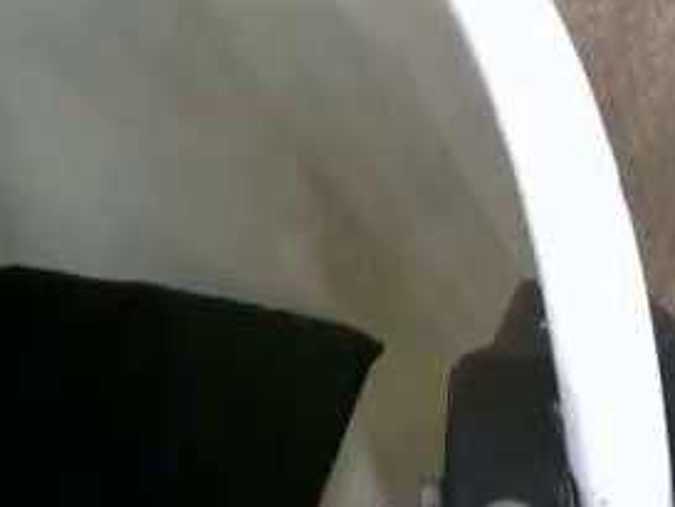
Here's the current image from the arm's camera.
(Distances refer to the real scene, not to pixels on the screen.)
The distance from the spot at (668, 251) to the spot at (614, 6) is 4.0 inches.
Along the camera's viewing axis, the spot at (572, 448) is 3.8 inches out.
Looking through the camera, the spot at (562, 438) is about 3.9 inches away.
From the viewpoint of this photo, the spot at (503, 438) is 3.9 inches away.
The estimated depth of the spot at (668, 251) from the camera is 13.2 inches.
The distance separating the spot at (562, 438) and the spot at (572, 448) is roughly 0.1 inches.
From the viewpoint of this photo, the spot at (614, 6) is 15.0 inches away.
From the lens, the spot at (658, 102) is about 14.0 inches away.
